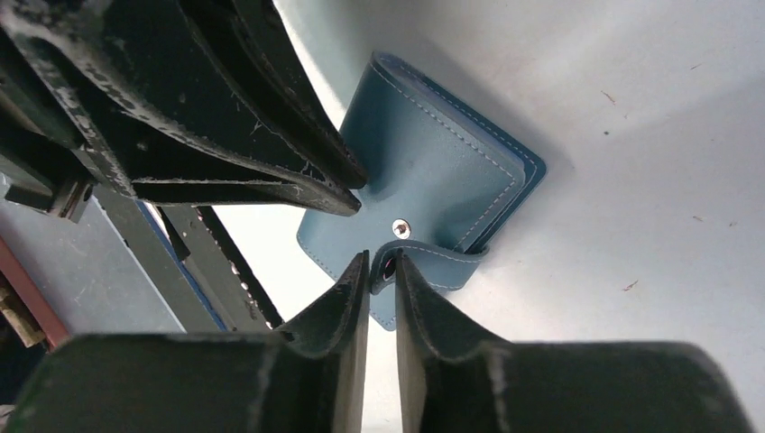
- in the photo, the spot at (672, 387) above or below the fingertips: Below.
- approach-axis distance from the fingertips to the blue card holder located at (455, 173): 2.0 cm.
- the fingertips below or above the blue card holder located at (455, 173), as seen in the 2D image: Below.
